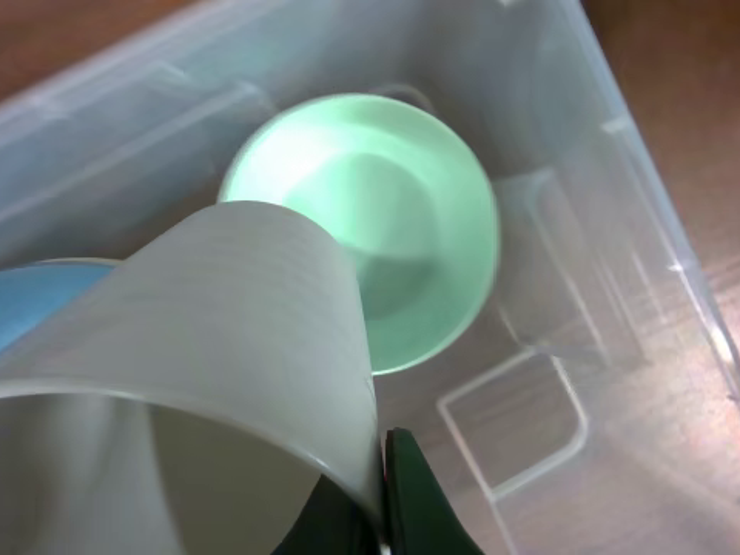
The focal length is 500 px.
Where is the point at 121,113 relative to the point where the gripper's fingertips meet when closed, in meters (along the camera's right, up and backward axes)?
(-0.083, 0.088, -0.071)

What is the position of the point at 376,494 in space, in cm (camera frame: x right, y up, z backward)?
(0.1, -3.2, -7.4)

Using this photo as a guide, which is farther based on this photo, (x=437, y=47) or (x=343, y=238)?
(x=343, y=238)

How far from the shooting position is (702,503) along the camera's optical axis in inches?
12.23

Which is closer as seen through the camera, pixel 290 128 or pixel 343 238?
pixel 290 128

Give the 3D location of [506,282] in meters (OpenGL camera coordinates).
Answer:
(0.080, -0.003, -0.293)

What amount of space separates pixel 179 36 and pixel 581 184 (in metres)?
0.145

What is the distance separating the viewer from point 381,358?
231 millimetres

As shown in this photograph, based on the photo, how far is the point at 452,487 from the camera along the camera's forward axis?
11.74 inches

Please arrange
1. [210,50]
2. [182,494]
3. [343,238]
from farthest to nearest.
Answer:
[343,238] → [210,50] → [182,494]

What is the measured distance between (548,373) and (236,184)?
0.683ft

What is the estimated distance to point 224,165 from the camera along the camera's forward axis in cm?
27.3

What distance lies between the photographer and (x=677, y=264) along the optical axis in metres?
0.168

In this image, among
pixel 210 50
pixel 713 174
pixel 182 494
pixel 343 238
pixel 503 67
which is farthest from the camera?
pixel 713 174

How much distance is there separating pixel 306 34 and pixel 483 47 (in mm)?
72

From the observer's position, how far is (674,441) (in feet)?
1.007

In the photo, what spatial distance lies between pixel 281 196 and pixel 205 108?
0.066 m

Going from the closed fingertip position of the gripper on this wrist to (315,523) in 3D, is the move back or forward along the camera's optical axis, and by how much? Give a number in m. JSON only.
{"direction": "back", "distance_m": 0.034}

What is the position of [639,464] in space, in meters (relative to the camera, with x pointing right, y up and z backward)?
(0.168, -0.117, -0.306)

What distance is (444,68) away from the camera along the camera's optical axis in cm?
24.5

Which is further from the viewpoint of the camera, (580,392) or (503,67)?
(580,392)

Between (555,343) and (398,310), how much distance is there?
10.6cm

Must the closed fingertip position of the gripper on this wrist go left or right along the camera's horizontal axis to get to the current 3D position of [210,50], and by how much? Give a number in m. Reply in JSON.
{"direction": "left", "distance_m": 0.051}

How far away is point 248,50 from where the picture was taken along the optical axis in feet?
0.559

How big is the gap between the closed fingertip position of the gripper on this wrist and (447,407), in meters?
0.209

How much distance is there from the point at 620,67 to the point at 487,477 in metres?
0.257

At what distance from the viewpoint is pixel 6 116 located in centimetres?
14.6
